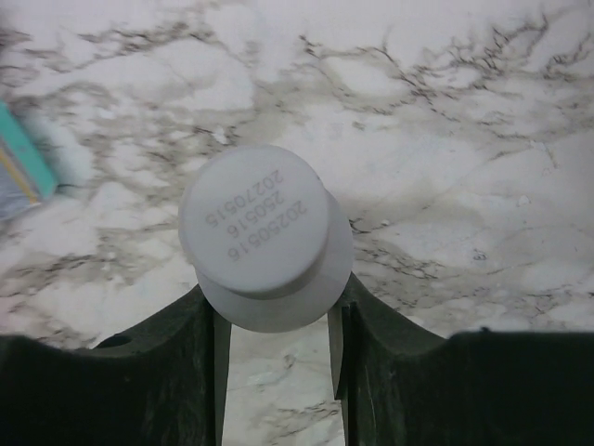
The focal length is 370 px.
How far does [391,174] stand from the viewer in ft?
0.73

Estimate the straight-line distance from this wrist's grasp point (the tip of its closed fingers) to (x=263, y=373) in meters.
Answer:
0.11

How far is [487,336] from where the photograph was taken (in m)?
0.04

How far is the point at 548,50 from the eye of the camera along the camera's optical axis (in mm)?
215

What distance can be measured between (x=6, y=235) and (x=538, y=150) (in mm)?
360

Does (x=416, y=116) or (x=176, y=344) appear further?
(x=416, y=116)

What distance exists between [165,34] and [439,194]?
21.4 cm

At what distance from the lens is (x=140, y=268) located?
244 millimetres

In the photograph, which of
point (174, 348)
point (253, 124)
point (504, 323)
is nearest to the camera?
point (174, 348)

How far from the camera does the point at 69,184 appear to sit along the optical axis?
25.6 cm

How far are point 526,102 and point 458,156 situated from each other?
0.167 feet

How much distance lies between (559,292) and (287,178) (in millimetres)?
209

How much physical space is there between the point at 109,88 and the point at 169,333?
239 mm

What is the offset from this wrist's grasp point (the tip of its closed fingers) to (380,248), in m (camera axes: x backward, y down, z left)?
(-0.073, -0.004, -0.056)

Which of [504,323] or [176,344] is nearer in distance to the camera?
[176,344]

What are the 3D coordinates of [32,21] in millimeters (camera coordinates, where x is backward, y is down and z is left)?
(-270, -151, 198)

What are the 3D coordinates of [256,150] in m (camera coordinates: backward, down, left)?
(-0.072, -0.015, 0.008)

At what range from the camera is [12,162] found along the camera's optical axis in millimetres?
250

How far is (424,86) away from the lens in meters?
0.22

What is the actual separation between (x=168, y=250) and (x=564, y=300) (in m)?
0.24

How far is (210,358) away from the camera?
90 mm

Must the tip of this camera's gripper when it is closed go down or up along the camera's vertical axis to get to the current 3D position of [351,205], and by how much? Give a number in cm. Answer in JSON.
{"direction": "up", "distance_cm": 3.0}

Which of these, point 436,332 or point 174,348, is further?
point 436,332

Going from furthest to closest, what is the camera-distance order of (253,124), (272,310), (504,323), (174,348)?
(253,124) → (504,323) → (272,310) → (174,348)

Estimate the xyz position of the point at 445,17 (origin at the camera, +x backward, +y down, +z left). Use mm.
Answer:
(-225, -129, -91)

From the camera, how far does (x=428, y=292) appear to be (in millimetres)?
216

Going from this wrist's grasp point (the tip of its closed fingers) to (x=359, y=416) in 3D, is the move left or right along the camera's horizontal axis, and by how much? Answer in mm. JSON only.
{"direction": "right", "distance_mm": 19}
